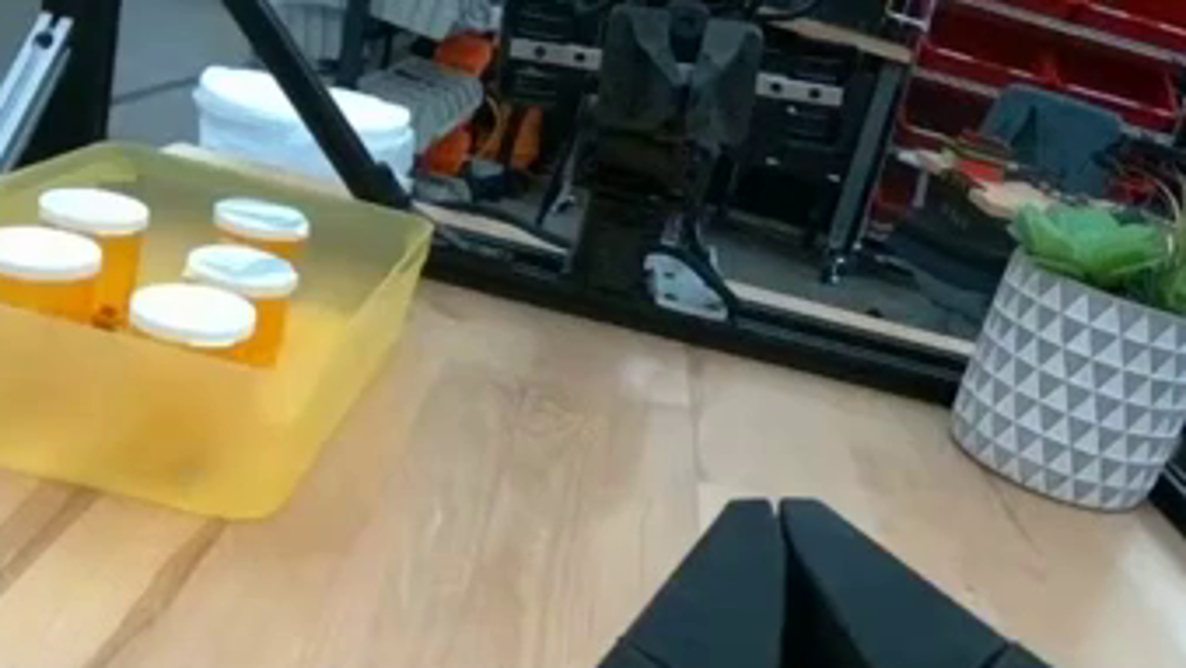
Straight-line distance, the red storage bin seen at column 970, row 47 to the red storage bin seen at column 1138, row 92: 65.8 cm.
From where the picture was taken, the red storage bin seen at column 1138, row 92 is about 424.9 cm away.
